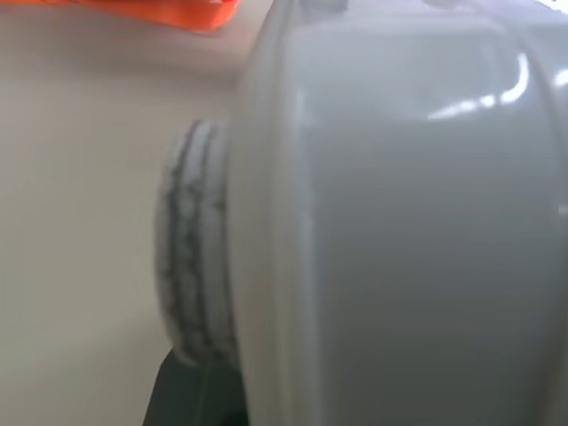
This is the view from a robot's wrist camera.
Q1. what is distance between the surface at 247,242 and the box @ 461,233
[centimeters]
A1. ~2.1 centimeters.

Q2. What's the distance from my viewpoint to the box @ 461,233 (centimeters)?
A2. ~5.3 centimeters.

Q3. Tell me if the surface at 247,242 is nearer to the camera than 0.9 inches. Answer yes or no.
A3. No.

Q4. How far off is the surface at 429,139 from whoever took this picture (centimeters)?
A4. ~5.5 centimeters.

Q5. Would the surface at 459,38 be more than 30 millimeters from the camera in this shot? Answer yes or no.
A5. Yes.

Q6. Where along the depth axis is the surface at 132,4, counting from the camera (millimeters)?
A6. ~337 millimeters.

